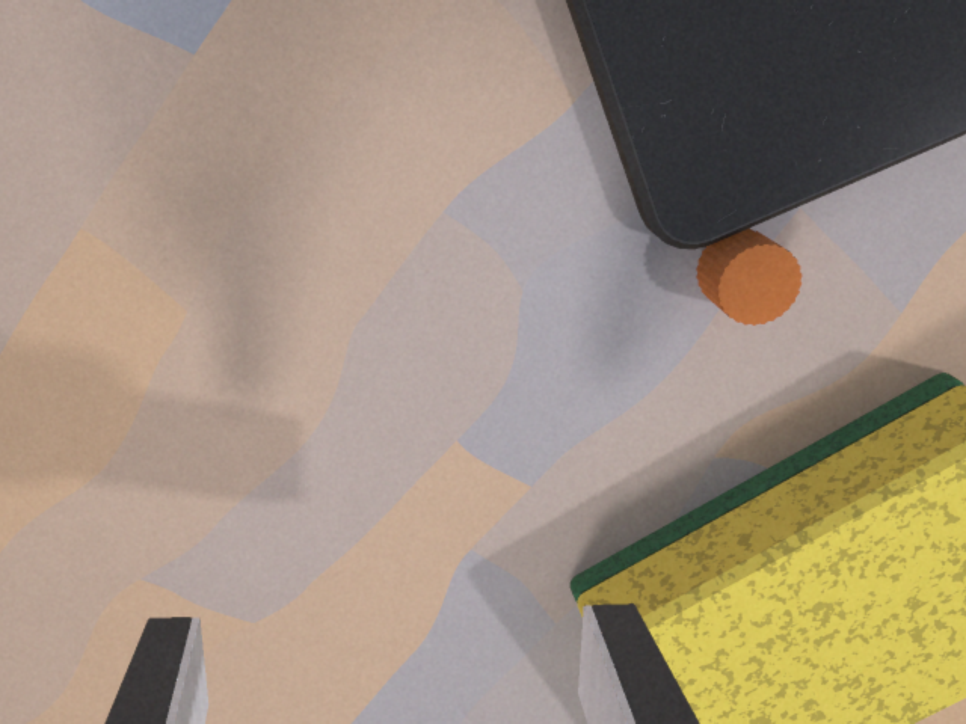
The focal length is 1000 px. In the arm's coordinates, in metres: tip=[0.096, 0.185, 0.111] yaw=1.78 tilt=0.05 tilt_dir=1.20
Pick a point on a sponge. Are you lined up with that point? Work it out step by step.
Sponge: pixel (842, 572)
Going straight down, the gripper lands at: (374, 501)
Gap right in the image ≈ 0.097 m
Gap up in the image ≈ -0.007 m
Image right, in the arm's axes = (cos(yaw), sin(yaw)) = (cos(1.78), sin(1.78)) = (-0.208, 0.978)
Image up, in the arm's axes = (-sin(yaw), cos(yaw)) = (-0.978, -0.208)
Move = gap right * image right + gap up * image up = 0.097 * (-0.208, 0.978) + (-0.007) * (-0.978, -0.208) = (-0.013, 0.096) m
Target = tip + move = (0.096, 0.185) + (-0.013, 0.096) = (0.083, 0.281) m
Length of the move = sqrt((-0.013)^2 + 0.096^2) = 0.097 m
Lined up (within 0.02 m)? 0.097 >= 0.02, so no
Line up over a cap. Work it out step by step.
Cap: pixel (749, 278)
Going straight down, the gripper lands at: (374, 501)
Gap right in the image ≈ 0.075 m
Gap up in the image ≈ 0.054 m
Image right, in the arm's axes = (cos(yaw), sin(yaw)) = (cos(1.78), sin(1.78)) = (-0.208, 0.978)
Image up, in the arm's axes = (-sin(yaw), cos(yaw)) = (-0.978, -0.208)
Move = gap right * image right + gap up * image up = 0.075 * (-0.208, 0.978) + 0.054 * (-0.978, -0.208) = (-0.068, 0.062) m
Target = tip + move = (0.096, 0.185) + (-0.068, 0.062) = (0.028, 0.247) m
Length of the move = sqrt((-0.068)^2 + 0.062^2) = 0.092 m
Lined up already (within 0.02 m)? 0.092 >= 0.02, so no
